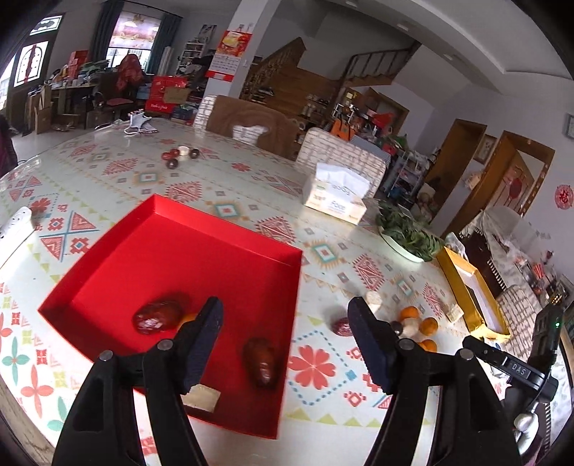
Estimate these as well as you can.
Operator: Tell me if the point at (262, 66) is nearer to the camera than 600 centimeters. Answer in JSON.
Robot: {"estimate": true}
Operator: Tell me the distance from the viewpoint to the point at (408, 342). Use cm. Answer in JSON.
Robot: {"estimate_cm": 7.1}
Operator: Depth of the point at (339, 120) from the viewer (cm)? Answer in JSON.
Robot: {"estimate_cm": 231.4}
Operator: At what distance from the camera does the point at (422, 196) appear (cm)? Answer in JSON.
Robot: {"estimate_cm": 331.6}
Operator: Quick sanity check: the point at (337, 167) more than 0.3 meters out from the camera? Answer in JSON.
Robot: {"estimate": true}
